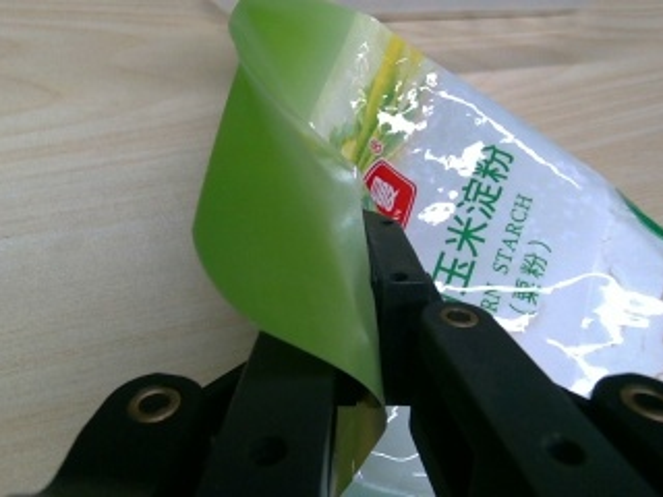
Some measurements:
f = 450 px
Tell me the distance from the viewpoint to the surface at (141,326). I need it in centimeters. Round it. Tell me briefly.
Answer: The distance between the lens and the surface at (141,326) is 13 cm.
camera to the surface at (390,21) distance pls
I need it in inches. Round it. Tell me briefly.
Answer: The surface at (390,21) has a depth from the camera of 8 in.
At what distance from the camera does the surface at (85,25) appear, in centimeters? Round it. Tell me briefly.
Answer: The surface at (85,25) is at a depth of 16 cm.
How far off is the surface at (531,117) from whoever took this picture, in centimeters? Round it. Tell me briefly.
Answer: The surface at (531,117) sits 21 cm from the camera.
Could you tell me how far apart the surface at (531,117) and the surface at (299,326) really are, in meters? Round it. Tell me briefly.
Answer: Measured in 3D, the distance from the surface at (531,117) to the surface at (299,326) is 0.18 m.
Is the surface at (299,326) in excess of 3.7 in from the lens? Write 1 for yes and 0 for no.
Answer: 0
